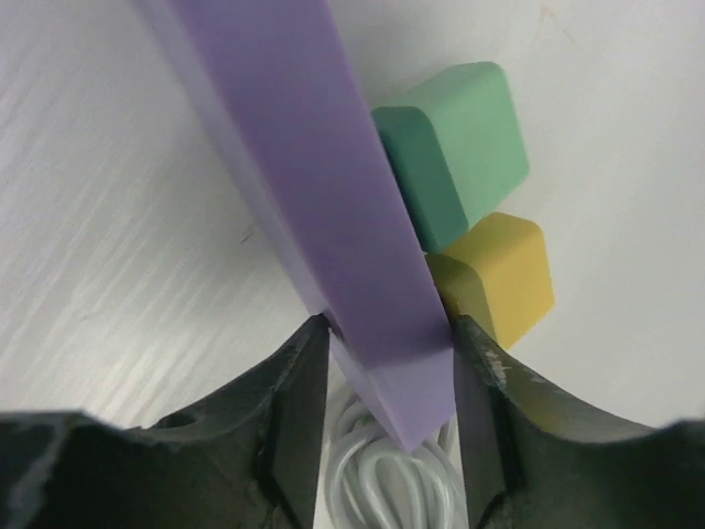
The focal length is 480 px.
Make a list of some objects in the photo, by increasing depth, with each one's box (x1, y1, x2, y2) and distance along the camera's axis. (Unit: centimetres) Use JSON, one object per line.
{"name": "green block", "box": [373, 63, 529, 252], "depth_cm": 13.1}
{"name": "yellow block", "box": [427, 213, 554, 348], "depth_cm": 15.2}
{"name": "coiled white cable", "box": [325, 393, 468, 529], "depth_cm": 18.8}

